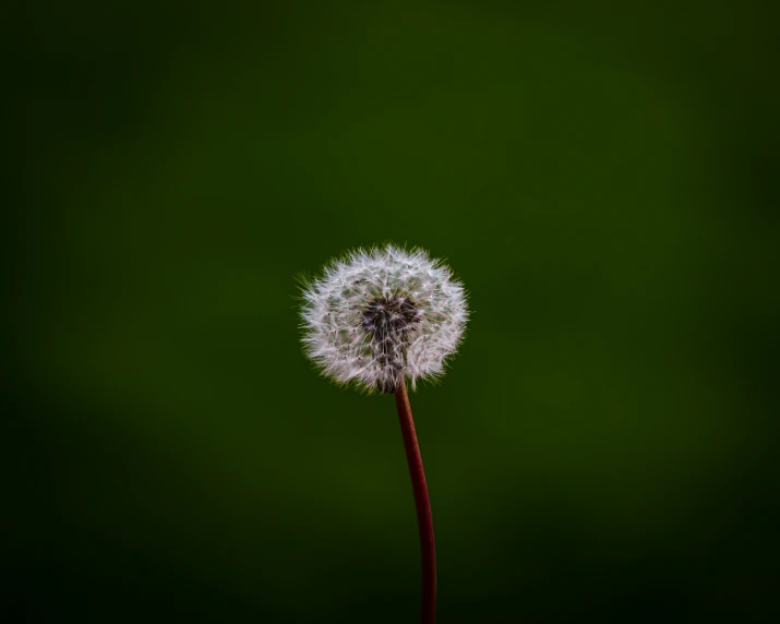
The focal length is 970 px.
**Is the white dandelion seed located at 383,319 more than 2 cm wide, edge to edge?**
Yep

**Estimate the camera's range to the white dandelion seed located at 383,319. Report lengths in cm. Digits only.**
22.7

